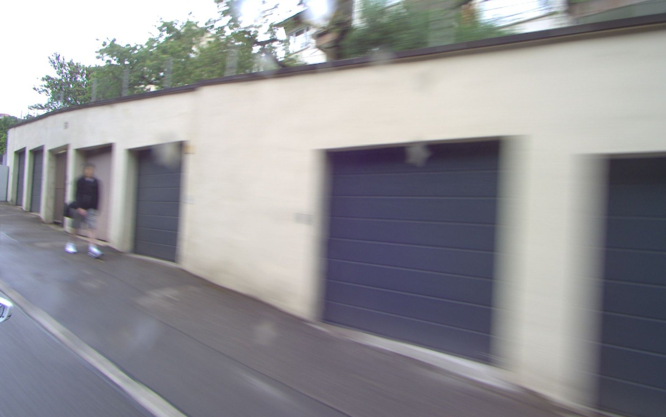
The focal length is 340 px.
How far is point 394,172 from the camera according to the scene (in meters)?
4.18

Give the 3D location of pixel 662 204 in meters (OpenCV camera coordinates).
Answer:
(2.82, -0.11, 2.94)

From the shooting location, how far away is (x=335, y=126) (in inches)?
175

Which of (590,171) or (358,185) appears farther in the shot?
(358,185)

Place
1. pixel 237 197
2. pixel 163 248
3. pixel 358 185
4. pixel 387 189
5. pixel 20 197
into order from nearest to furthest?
pixel 387 189, pixel 358 185, pixel 237 197, pixel 163 248, pixel 20 197

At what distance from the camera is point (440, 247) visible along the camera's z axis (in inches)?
151

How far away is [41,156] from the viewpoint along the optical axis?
1279 centimetres

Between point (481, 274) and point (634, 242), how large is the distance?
1311 millimetres

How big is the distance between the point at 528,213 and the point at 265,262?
3.40 metres

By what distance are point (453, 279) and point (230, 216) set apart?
347 centimetres

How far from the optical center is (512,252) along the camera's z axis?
330 centimetres

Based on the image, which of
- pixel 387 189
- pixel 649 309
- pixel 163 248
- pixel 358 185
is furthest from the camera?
pixel 163 248

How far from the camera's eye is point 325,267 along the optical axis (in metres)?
4.70

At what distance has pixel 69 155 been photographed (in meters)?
11.6

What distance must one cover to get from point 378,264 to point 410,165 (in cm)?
123

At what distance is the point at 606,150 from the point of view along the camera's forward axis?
298cm

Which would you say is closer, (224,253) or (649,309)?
(649,309)

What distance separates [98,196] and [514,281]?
25.5 feet

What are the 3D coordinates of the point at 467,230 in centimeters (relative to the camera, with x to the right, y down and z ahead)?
(144, 13, 371)

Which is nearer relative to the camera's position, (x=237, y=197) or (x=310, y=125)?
(x=310, y=125)

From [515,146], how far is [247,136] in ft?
12.0

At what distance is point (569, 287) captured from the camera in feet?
10.1

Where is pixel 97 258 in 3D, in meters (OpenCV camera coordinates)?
(-4.71, 0.76, 6.80)
